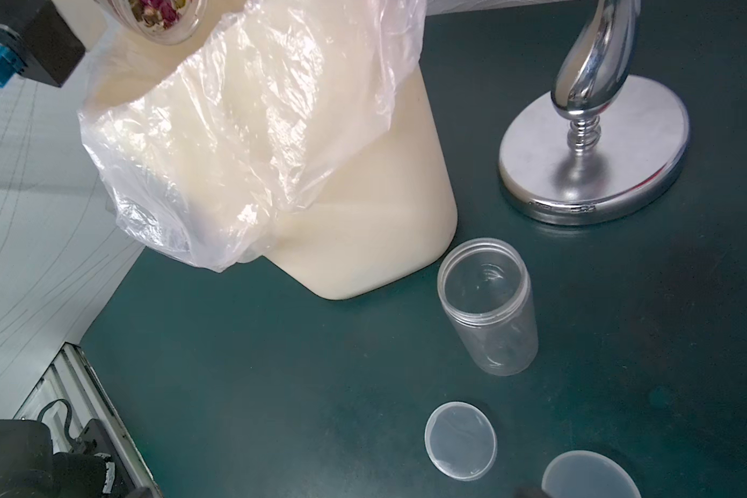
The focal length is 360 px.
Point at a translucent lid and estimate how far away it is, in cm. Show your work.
Position in the image: (459, 433)
Endpoints: (435, 466), (485, 416)
Span in the image = sqrt((485 - 435)**2 + (466 - 416)**2) = 71 px
Real span ~ 5.5 cm
Depth = focal length * real span / span in the image = 360 * 5.5 / 71 = 27.9 cm
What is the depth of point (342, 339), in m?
0.39
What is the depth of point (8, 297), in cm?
58.3
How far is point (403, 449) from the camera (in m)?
0.32
